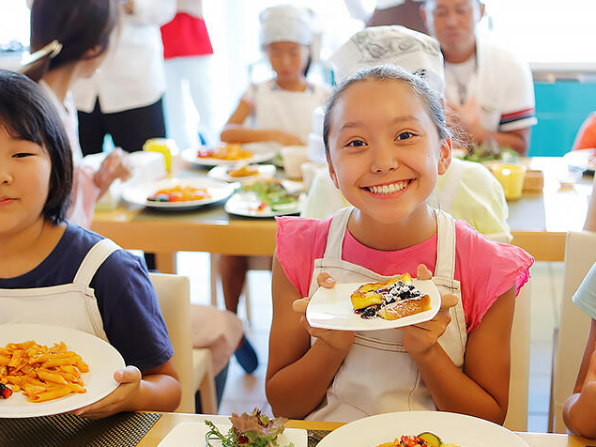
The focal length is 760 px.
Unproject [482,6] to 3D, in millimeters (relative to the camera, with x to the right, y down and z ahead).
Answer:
(817, -961, 3292)

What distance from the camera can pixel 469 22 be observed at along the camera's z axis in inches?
123

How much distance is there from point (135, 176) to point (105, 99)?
1.45 m

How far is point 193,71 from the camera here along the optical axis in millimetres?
5304

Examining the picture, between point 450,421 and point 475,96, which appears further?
point 475,96

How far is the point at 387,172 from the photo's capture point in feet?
4.25

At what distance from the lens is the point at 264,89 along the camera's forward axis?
3801mm

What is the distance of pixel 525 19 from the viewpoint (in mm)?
5497

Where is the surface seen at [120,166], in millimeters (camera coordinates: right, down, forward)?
(-535, -172, 2349)

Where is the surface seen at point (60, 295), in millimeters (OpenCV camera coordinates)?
(-442, 134, 1459)

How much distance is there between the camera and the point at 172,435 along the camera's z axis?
1104 mm

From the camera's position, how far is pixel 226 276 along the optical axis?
3265 mm

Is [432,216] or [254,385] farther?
[254,385]

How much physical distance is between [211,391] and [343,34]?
3826mm

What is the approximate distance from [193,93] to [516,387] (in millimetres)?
4278

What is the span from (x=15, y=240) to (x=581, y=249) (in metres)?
1.17

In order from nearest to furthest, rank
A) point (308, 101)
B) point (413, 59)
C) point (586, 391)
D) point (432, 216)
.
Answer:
point (586, 391) < point (432, 216) < point (413, 59) < point (308, 101)

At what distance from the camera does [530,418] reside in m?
2.67

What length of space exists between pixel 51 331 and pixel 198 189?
1250mm

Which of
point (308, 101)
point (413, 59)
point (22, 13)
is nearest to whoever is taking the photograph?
point (413, 59)

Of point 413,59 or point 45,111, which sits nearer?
point 45,111

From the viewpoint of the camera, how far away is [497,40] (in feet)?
11.0

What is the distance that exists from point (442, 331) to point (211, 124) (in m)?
4.52
